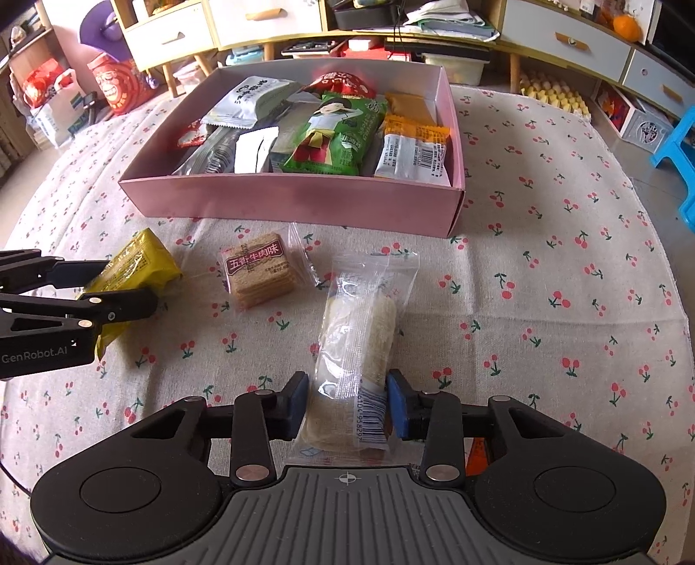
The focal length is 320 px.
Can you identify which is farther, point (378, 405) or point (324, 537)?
point (378, 405)

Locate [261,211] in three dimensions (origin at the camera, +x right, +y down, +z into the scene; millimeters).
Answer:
(-60, -60, 210)

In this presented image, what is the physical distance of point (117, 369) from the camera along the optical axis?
170 millimetres

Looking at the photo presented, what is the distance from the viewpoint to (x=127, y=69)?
0.870 metres

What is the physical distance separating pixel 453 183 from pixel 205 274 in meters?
0.172

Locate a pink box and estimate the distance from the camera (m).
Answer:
(294, 204), 0.198 m

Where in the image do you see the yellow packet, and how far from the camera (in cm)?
[140,260], 16.9 cm

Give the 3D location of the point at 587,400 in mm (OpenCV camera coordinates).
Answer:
(142, 60, 147)

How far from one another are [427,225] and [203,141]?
187mm

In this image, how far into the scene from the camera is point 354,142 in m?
0.191

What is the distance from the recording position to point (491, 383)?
6.27 inches

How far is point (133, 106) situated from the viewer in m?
1.019

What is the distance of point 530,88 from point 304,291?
1151 millimetres

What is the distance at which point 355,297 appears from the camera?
146 mm

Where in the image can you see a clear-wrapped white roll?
(356, 343)

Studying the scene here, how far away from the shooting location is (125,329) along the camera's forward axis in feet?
0.548

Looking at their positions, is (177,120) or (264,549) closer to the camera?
(264,549)

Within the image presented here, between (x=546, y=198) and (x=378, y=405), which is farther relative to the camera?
(x=546, y=198)

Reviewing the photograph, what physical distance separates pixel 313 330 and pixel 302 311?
0.045 ft

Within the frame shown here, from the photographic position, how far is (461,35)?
65.8 centimetres
